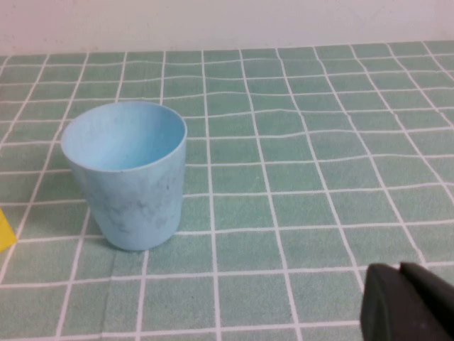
Grasp planning: width of the cup? Roughly is fine. Answer in a sentence. The cup is approximately 72 mm in width.
What's the range from the camera to the cup? Roughly is fine. Answer in a sentence. From where the picture was taken, the cup is about 256 mm away.
Can u tell how long the cup is
Roughly is fine. Answer in a sentence. From one end to the other, the cup is roughly 107 mm.
